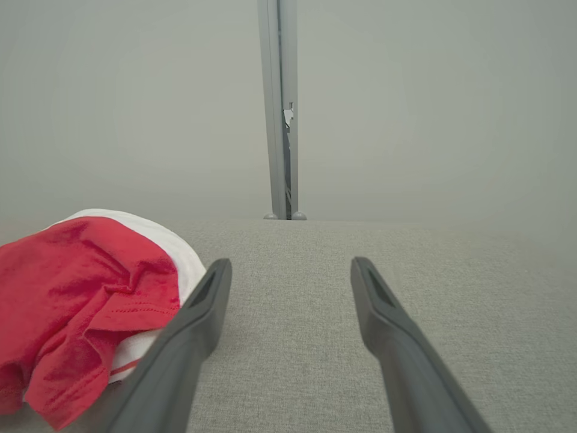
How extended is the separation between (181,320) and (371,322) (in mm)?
51

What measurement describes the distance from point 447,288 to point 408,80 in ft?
1.564

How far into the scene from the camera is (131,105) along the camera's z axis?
26.96 inches

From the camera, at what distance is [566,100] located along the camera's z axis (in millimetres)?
597

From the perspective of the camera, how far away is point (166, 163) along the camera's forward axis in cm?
73.8

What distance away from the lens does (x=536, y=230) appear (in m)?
0.723

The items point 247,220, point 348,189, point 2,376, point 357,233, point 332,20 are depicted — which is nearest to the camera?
point 2,376

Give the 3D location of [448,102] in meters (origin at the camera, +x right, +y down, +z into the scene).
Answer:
(0.326, -0.233, 0.626)

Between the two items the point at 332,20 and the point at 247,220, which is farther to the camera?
the point at 332,20

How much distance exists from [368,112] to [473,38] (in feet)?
0.734

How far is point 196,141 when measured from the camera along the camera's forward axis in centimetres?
70.7

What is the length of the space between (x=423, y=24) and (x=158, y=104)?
559 mm

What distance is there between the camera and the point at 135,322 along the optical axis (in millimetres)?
178

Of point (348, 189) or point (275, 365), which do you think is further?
point (348, 189)

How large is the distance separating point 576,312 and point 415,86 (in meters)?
0.497

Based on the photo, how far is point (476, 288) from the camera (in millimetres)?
302

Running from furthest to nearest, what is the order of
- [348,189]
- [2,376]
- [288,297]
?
1. [348,189]
2. [288,297]
3. [2,376]

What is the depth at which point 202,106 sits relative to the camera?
2.210 ft

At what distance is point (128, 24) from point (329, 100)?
0.433 metres

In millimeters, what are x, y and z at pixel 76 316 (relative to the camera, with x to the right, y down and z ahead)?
(-133, 62, 178)

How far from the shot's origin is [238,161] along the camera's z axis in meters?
0.720

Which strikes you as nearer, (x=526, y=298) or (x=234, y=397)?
(x=234, y=397)

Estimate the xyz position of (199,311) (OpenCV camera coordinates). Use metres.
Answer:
(-0.024, 0.025, 0.078)
